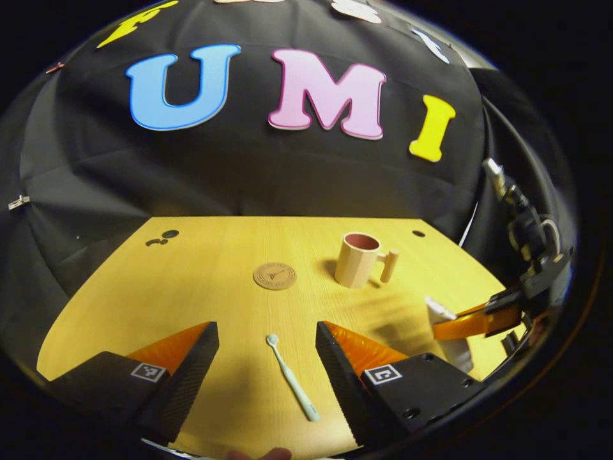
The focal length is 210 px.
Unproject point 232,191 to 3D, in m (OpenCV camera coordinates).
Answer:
(-0.222, -0.137, 0.585)

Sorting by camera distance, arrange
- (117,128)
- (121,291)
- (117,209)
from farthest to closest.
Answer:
(117,209) > (117,128) > (121,291)

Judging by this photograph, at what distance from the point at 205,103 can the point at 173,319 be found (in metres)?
0.57

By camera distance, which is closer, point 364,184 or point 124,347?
point 124,347

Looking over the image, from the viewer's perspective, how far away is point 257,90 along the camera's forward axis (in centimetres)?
40.4

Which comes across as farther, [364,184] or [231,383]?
[364,184]

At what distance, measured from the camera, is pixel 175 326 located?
253 mm

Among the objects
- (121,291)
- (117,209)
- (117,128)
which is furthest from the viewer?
(117,209)

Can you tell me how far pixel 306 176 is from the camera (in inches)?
23.77

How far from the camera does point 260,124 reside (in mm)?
471

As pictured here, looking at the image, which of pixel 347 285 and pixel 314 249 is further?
pixel 314 249

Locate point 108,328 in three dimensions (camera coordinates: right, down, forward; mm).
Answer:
(-335, 200, 187)

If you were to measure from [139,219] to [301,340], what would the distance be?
676 millimetres

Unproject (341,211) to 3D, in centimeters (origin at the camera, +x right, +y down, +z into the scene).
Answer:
(12.2, -7.1, 70.1)

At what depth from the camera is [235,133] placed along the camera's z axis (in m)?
0.47

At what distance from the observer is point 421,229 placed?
2.513 ft

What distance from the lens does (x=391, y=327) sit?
316mm

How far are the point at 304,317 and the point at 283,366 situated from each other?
0.377 feet

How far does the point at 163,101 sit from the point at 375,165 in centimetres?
66.8

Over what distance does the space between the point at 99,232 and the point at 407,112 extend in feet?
3.80

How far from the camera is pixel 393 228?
2.433 feet

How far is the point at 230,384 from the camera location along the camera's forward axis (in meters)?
0.18

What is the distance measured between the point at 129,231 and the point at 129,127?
1.376ft
